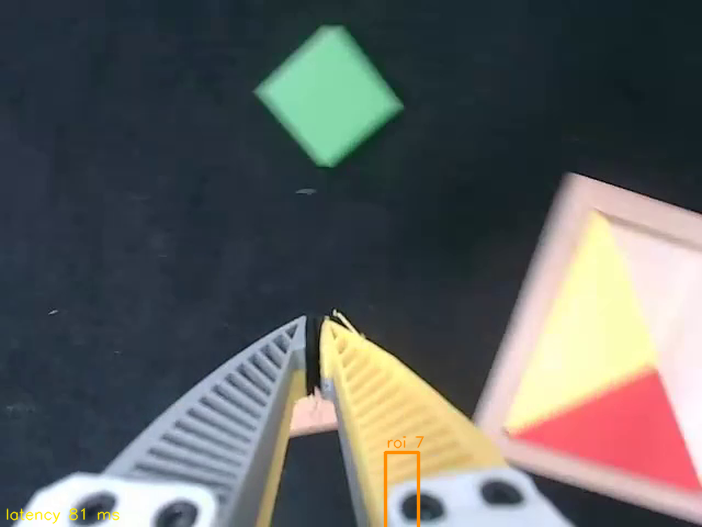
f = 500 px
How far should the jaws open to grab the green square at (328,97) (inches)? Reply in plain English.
1.5 inches, roughly.

